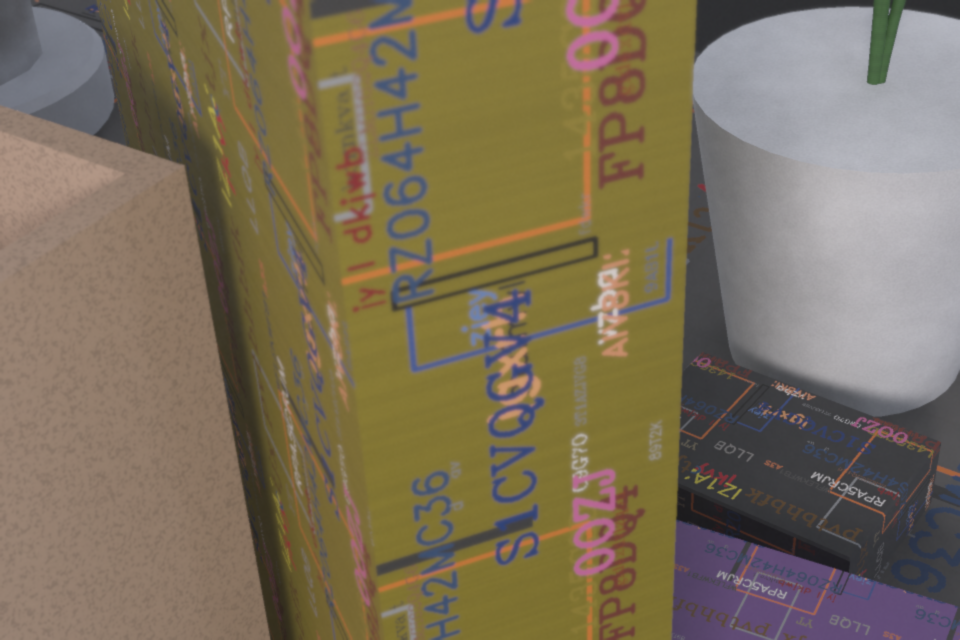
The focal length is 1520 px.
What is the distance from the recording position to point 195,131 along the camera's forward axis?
0.30 metres

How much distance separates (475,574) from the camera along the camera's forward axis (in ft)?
0.80

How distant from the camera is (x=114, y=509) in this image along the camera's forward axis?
0.27 metres

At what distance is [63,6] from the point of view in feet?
2.87

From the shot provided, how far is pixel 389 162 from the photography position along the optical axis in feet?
0.65

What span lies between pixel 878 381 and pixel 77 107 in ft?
1.31

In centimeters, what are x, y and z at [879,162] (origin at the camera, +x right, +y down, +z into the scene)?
(12.3, -4.9, 46.9)

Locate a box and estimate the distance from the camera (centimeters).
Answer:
[797, 469], 47.9 centimeters

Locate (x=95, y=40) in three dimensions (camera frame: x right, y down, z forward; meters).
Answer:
(-0.191, -0.139, 0.752)

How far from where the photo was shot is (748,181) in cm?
49.3

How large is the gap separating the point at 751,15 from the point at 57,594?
2.47 metres

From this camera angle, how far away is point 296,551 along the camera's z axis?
0.32 meters

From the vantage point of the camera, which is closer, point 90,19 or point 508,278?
point 508,278

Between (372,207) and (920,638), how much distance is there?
253 millimetres

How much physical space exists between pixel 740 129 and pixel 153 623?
0.896ft

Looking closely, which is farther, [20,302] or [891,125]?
[891,125]

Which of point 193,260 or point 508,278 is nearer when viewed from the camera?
point 508,278

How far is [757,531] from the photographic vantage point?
0.46 metres
